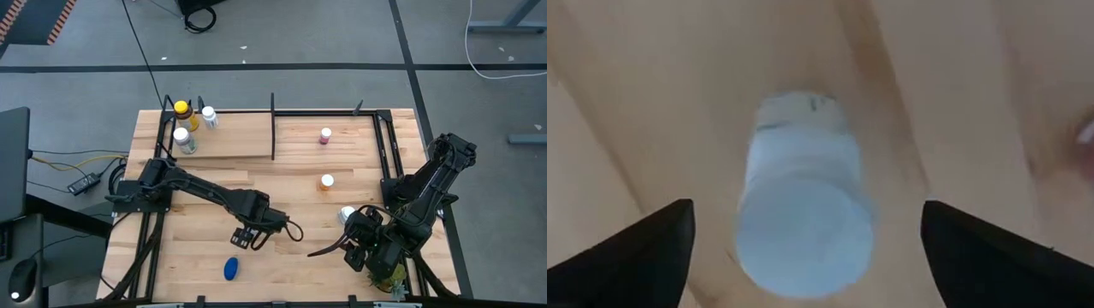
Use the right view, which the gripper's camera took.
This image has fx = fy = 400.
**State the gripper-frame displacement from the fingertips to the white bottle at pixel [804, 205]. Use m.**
Left by 0.003 metres, up by 0.006 metres, back by 0.002 metres.

